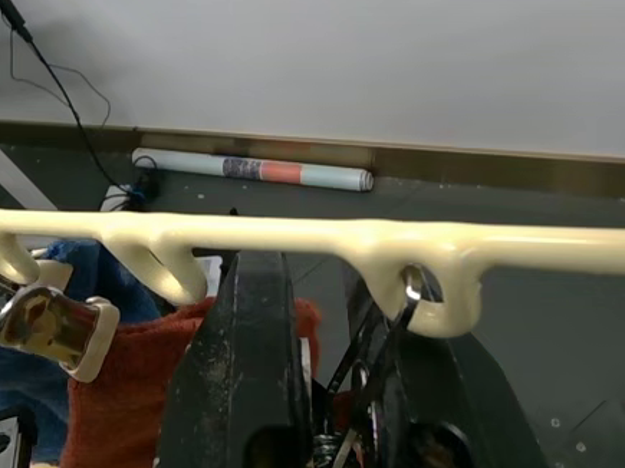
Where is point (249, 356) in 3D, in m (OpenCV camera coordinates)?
(-0.007, 0.014, 0.066)

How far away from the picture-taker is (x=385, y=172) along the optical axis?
1159mm

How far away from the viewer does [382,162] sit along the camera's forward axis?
1138mm

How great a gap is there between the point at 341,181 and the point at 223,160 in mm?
296

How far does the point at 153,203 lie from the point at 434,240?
1.283m

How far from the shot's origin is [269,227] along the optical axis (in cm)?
7.4

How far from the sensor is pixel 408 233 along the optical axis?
68 mm

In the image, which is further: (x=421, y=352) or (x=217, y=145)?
(x=217, y=145)

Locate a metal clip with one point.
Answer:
(380, 372)

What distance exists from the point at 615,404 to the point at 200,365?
3.060 feet

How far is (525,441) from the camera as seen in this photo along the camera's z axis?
2.57 inches

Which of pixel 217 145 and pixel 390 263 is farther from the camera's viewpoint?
pixel 217 145

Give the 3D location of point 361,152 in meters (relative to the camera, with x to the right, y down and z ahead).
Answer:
(0.096, -0.162, 1.133)

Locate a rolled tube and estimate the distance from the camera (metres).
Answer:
(250, 170), 1.256 metres

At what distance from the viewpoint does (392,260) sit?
68mm

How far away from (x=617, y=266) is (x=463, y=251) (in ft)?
0.057

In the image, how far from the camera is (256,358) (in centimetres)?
6.6

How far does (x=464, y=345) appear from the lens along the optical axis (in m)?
0.072
